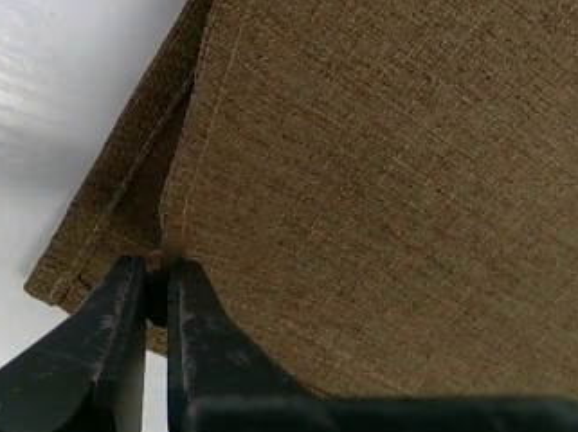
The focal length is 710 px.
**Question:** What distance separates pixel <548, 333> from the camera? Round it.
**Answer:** It's 0.21 m away.

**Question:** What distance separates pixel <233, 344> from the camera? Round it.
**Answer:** It's 0.10 m away.

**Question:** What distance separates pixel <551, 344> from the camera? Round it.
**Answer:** It's 0.21 m away.

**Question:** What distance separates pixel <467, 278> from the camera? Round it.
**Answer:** It's 0.19 m away.

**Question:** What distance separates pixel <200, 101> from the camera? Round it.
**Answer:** It's 0.15 m away.

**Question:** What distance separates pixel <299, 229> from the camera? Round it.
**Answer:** It's 0.17 m away.

